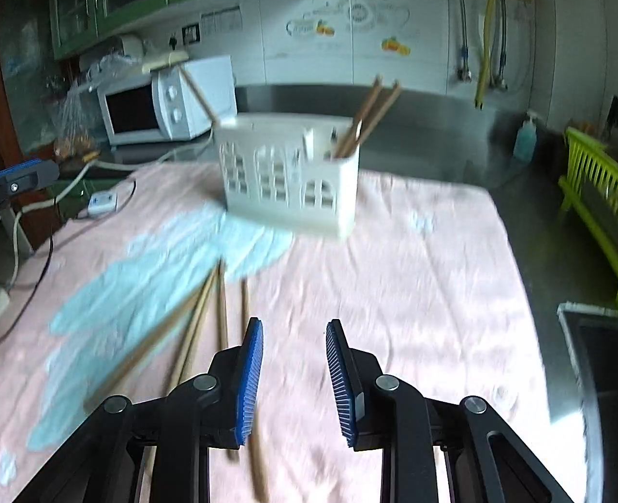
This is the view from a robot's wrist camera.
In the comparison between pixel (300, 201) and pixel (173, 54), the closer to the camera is pixel (300, 201).
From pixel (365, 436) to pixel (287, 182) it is 13.1 inches.
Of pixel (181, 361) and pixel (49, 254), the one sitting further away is pixel (49, 254).
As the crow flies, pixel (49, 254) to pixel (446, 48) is 47.7 inches.
